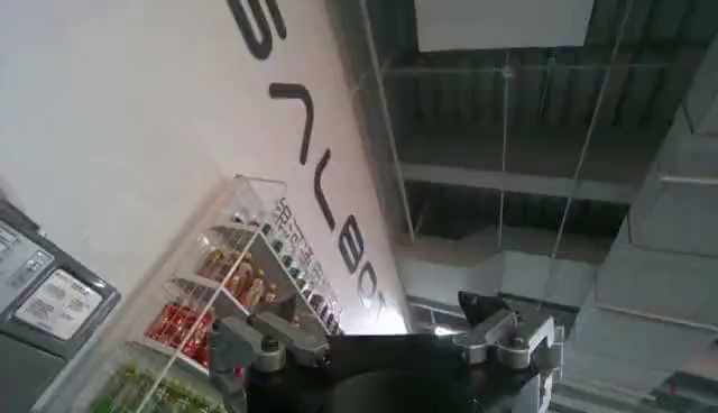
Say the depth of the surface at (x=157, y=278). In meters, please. 1.790 m
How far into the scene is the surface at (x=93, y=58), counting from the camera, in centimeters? 141.9 cm
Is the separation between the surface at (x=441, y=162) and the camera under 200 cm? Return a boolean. False
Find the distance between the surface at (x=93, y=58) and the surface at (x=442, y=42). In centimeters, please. 224.4 cm
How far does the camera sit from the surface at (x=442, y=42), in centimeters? 278.6 cm
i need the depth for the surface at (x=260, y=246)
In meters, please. 1.961 m
